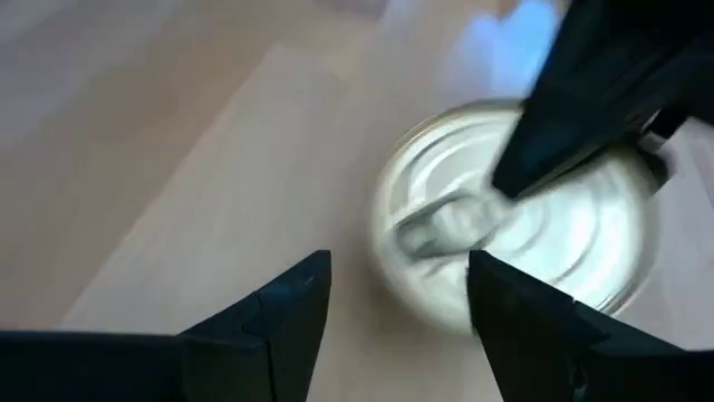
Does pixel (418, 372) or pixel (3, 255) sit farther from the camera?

Pixel (418, 372).

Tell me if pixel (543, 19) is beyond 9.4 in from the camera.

Yes.

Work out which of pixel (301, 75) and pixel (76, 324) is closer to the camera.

Pixel (76, 324).

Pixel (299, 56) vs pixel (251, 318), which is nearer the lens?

Pixel (251, 318).

